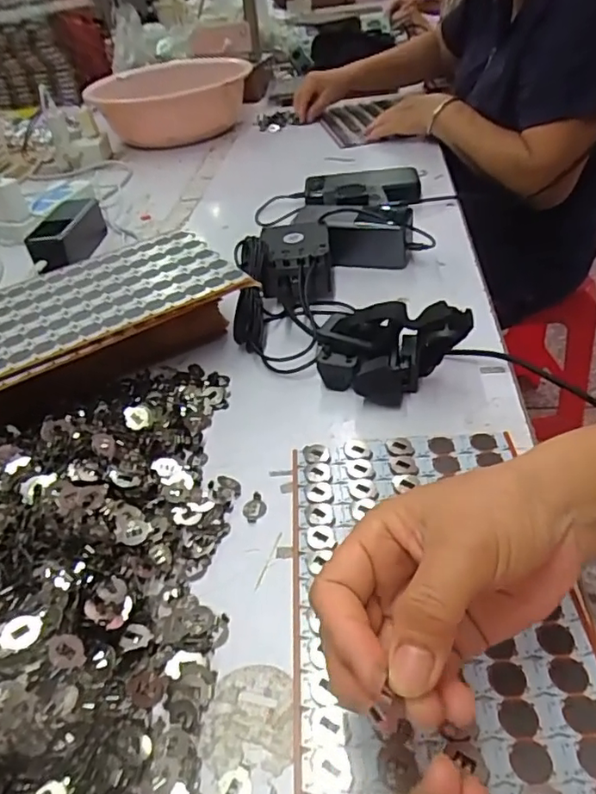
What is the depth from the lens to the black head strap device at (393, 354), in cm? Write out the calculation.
Edges: (317, 330), (472, 330)
Real size across the view ≈ 12.3 cm
Size in pixels = 472 - 317 = 155 px
Focal length ≈ 560 px
Depth = focal length * real size / size in pixels = 560 * 12.3 / 155 = 44.4 cm
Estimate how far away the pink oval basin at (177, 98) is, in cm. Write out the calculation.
Edges: (83, 99), (252, 68)
Real size across the view ≈ 37.5 cm
Size in pixels = sqrt((252 - 83)^2 + (99 - 68)^2) = 172 px
Depth = focal length * real size / size in pixels = 560 * 37.5 / 172 = 122.1 cm
